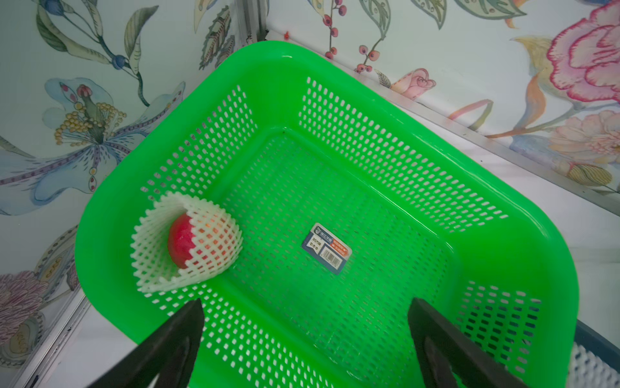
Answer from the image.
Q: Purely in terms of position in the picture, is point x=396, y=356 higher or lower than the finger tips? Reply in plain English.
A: In the picture, point x=396, y=356 appears lower than the finger tips.
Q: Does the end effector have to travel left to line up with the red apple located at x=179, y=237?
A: yes
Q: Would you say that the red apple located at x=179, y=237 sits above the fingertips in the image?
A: Yes.
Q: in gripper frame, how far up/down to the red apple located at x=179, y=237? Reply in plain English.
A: The up/down offset of the red apple located at x=179, y=237 from the tool axis, in the end effector's frame, is 0.033 m down.
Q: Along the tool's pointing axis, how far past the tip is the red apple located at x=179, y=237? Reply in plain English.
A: Along the gripper's pointing direction, the red apple located at x=179, y=237 lies ahead of the fingertips by 0.089 m.
